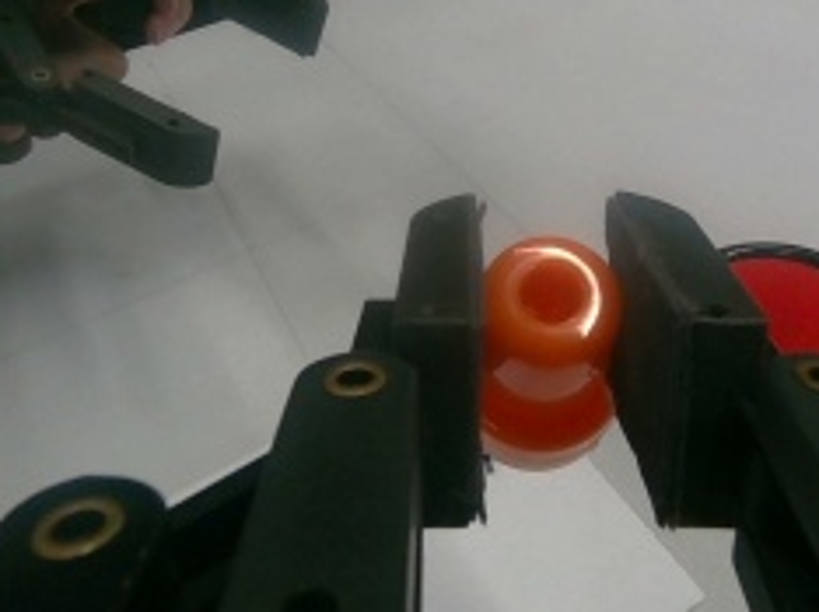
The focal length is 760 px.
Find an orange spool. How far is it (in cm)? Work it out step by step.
Location: (554, 312)
Endpoints: (549, 467), (556, 240)
Span in the image = √((556 − 549)² + (467 − 240)²) = 227 px
True span ≈ 3.0 cm
Depth = focal length × true span / span in the image = 760 × 3.0 / 227 = 10.0 cm
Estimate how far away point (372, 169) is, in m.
0.338
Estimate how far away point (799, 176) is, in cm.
28.7
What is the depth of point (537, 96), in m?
0.364
